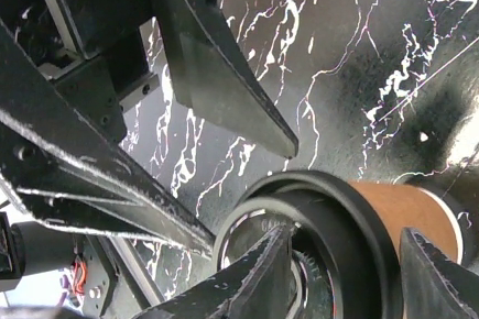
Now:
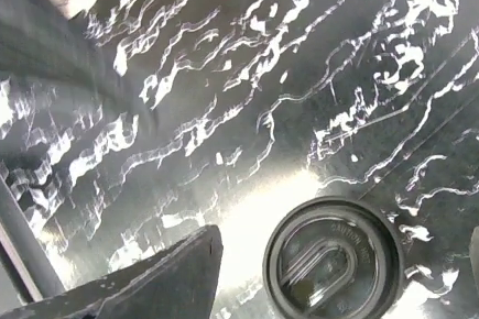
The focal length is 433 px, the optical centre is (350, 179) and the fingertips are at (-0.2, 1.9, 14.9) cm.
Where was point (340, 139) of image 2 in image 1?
[398, 111]
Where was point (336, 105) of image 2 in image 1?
[381, 62]
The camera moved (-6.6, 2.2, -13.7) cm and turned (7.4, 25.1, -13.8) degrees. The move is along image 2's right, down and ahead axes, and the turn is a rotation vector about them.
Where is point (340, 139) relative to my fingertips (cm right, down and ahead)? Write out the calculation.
In image 1: (398, 111)
Lens distortion: small
With the camera's turn undone = (398, 111) rotated by (-7.4, -25.1, 13.8) degrees = (214, 156)
Shift in x = 214 − 340 = -126 px
Pixels from centre = 214 − 350 = -136 px
Depth = (focal length × move right − pixels from centre × move ahead) ÷ shift = (433 × (-6.6) − (-136) × (-13.7)) ÷ (-126) = (-2857.8 − 1863.2) ÷ (-126) = -4721 ÷ (-126) = 37.5 cm
Right of the camera = (x − centre x) × depth ÷ focal length = (340 − 350) × 37.5 ÷ 433 = -0.9 cm
Down from the camera = (y − centre y) × depth ÷ focal length = (139 − 179) × 37.5 ÷ 433 = -3.5 cm
From the fingertips = (right, down, depth) − fingertips = (-0.9, -3.5, 37.5) − (-0.2, 1.9, 14.9) = (-0.7, -5.4, 22.6) cm
Is that point where the fingertips would close? no
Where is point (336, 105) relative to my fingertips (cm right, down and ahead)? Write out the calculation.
In image 1: (381, 62)
Lens distortion: small
With the camera's turn undone = (381, 62) rotated by (-7.4, -25.1, 13.8) degrees = (209, 103)
Shift in x = 209 − 336 = -127 px
Pixels from centre = 209 − 350 = -141 px
Depth = (focal length × move right − pixels from centre × move ahead) ÷ shift = (433 × (-6.6) − (-141) × (-13.7)) ÷ (-127) = (-2857.8 − 1931.7) ÷ (-127) = -4789.5 ÷ (-127) = 37.7 cm
Right of the camera = (x − centre x) × depth ÷ focal length = (336 − 350) × 37.7 ÷ 433 = -1.2 cm
Down from the camera = (y − centre y) × depth ÷ focal length = (105 − 179) × 37.7 ÷ 433 = -6.4 cm
From the fingertips = (right, down, depth) − fingertips = (-1.2, -6.4, 37.7) − (-0.2, 1.9, 14.9) = (-1.0, -8.3, 22.8) cm
Is that point where the fingertips would close? no
